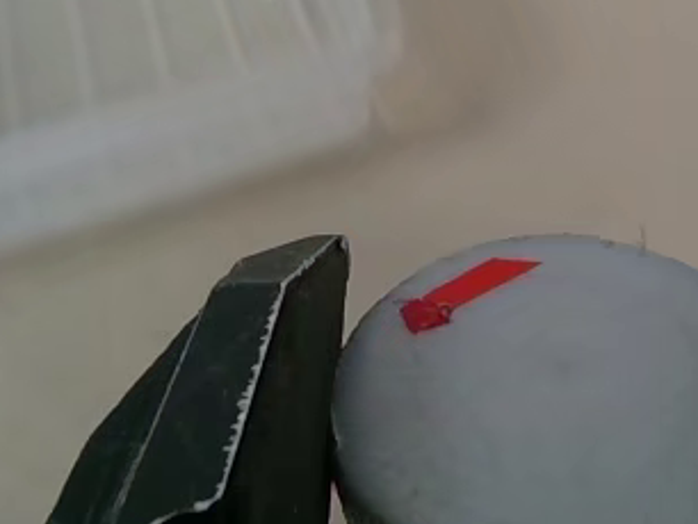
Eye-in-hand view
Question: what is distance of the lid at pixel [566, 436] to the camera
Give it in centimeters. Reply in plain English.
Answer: The lid at pixel [566, 436] has a depth from the camera of 7.9 centimetres.

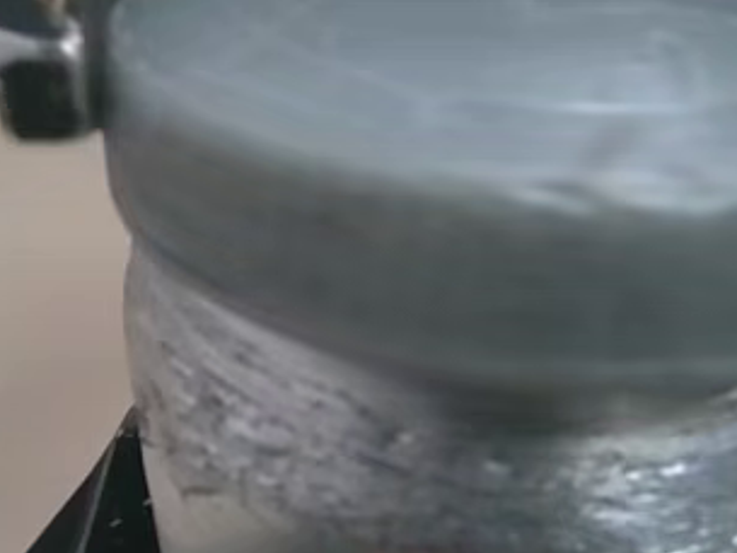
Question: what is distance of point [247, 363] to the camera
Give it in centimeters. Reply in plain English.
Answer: Point [247, 363] has a depth from the camera of 5.1 centimetres.

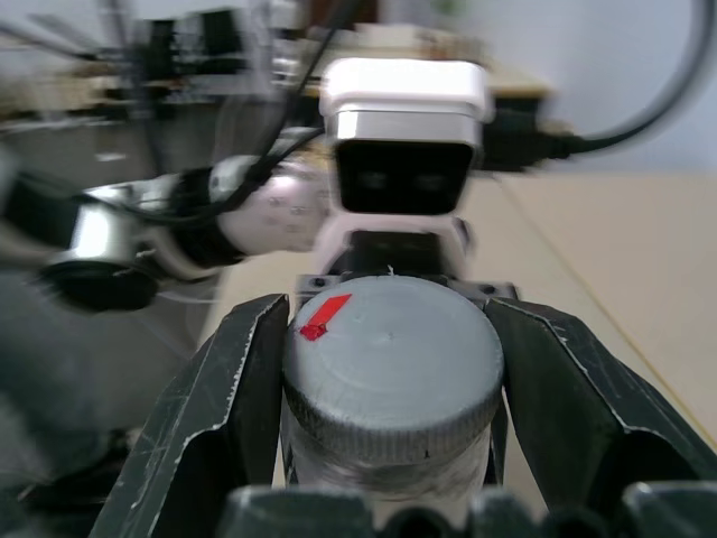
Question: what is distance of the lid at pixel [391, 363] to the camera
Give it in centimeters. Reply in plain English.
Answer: The lid at pixel [391, 363] has a depth from the camera of 8.7 centimetres.

